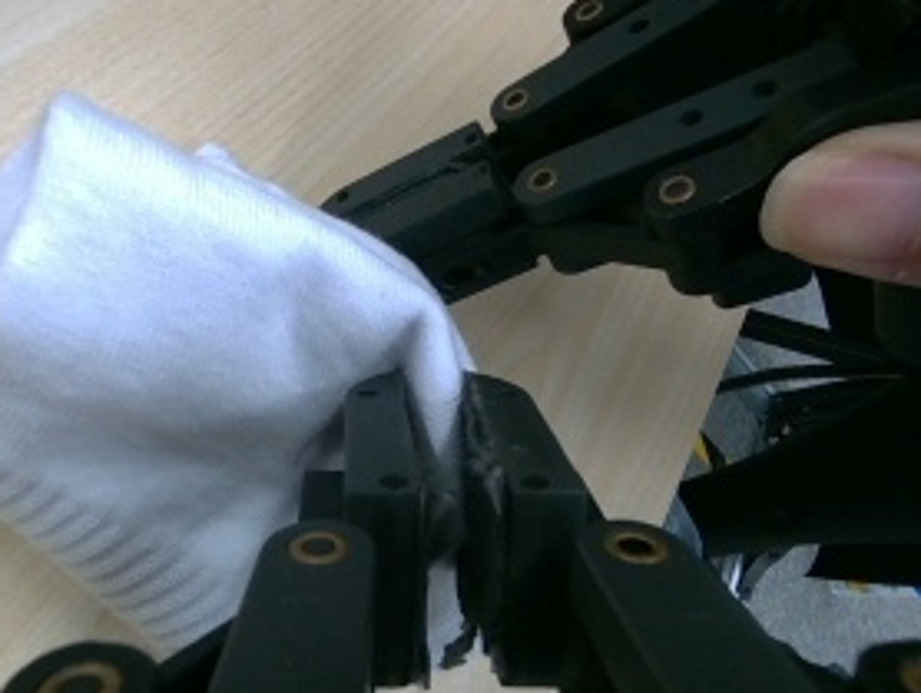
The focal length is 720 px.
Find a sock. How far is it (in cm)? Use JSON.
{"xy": [170, 366], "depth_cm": 8.0}
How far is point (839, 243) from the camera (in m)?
0.09
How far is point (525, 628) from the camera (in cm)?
7.5
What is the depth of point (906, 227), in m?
0.09
